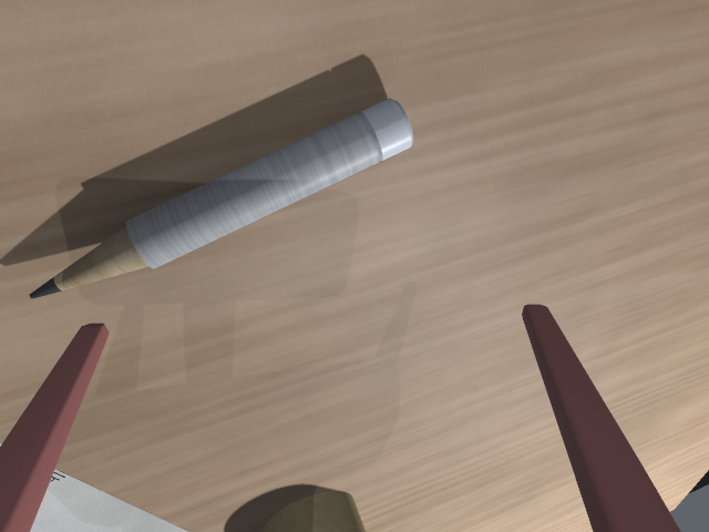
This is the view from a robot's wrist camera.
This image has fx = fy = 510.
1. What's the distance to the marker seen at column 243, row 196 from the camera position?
0.121 m
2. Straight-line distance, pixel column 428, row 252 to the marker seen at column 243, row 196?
0.074 m
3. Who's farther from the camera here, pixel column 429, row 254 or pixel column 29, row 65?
pixel column 429, row 254
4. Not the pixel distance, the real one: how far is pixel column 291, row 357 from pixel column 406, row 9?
0.117 m
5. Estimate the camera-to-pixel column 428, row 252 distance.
0.173 m
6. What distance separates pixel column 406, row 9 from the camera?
0.119 m
